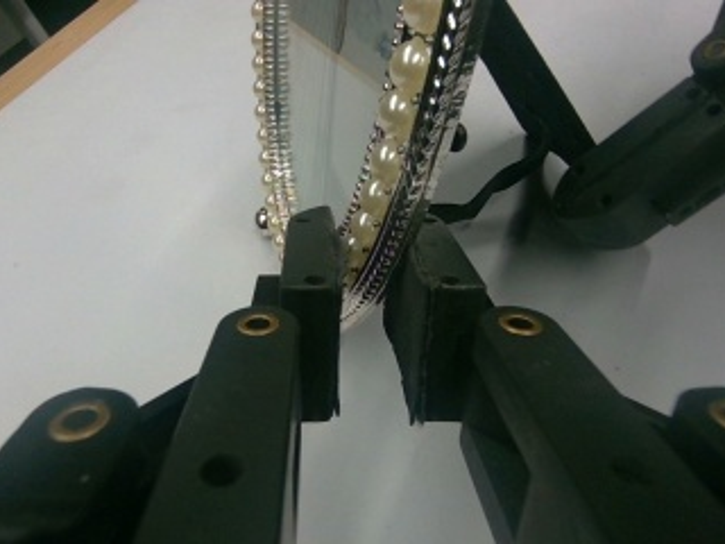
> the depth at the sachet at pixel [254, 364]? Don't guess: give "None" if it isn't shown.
None
> Out of the point at [100, 114] and the point at [463, 368], which one is the farther away?
The point at [100, 114] is the farther one.
> Locate the thin black strap with one point. Don't guess: give "None" if it isn't shown.
[483, 196]
